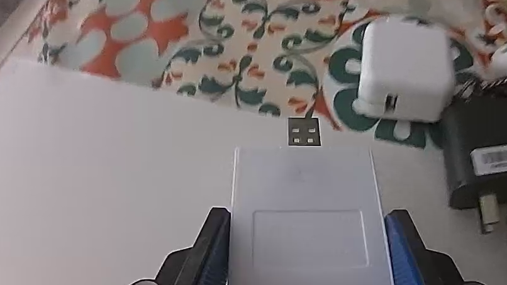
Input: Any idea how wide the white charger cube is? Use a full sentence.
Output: The width of the white charger cube is 0.044 m.
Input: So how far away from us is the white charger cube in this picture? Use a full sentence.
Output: The camera is separated from the white charger cube by 0.168 m.
